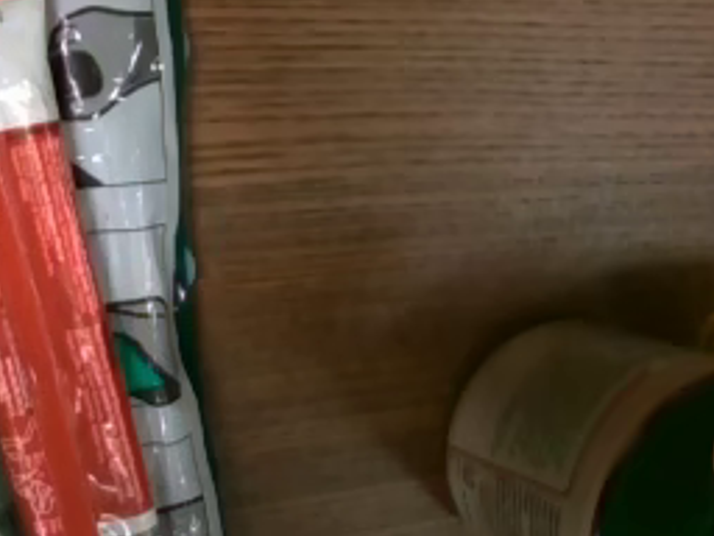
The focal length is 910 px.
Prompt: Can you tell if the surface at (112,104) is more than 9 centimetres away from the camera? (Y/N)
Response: Y.

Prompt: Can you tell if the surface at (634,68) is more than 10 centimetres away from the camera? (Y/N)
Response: Y.

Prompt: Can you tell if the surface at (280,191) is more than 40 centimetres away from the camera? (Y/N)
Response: N.

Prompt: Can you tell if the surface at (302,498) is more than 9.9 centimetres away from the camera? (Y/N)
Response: Y.

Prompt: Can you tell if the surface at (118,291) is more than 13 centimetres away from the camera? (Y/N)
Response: Y.

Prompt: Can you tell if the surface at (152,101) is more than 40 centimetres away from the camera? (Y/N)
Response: N.

